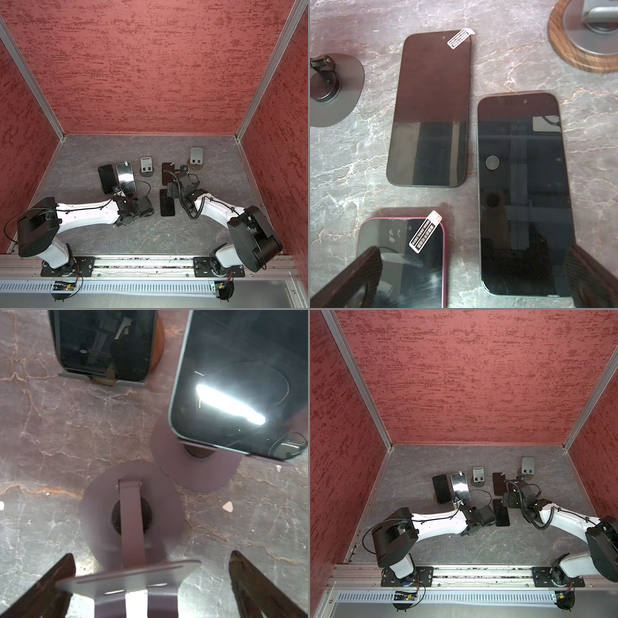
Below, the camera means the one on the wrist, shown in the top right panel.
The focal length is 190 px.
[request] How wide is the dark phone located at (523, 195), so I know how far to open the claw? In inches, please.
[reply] Somewhere near 2.7 inches.
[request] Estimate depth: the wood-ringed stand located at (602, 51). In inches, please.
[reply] Close to 6.8 inches.
